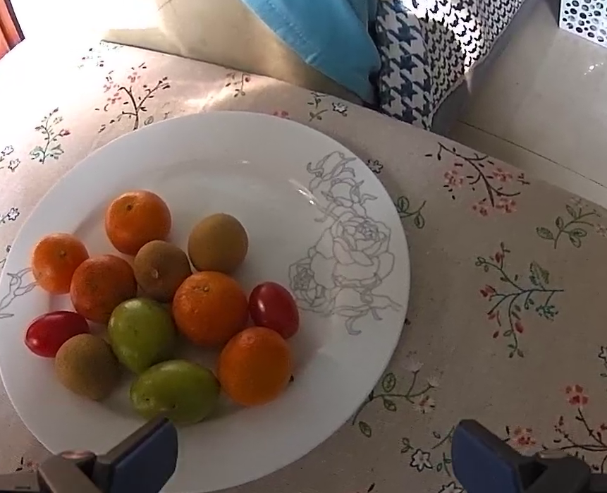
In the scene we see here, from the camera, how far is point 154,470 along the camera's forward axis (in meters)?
0.103

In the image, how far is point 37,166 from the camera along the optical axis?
1.007ft

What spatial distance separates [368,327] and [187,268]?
8.3 centimetres

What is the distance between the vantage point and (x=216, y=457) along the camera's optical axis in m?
0.189

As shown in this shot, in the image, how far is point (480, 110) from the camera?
82.6 centimetres

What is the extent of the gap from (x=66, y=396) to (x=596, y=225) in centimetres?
27.8

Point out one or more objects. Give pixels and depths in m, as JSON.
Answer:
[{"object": "fruit plate", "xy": [216, 147], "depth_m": 0.284}]

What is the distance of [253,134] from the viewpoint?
284 mm

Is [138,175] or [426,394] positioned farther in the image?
[138,175]

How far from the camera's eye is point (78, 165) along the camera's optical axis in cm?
27.9

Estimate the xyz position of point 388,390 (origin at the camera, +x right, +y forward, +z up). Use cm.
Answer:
(3.6, 21.2, -6.0)

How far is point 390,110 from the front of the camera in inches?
14.69

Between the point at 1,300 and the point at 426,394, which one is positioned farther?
the point at 1,300

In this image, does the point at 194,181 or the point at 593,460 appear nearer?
the point at 593,460

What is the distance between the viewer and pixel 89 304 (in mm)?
217

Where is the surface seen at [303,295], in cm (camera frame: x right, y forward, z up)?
(0.0, 23.5, -2.2)

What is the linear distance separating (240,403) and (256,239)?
83 mm
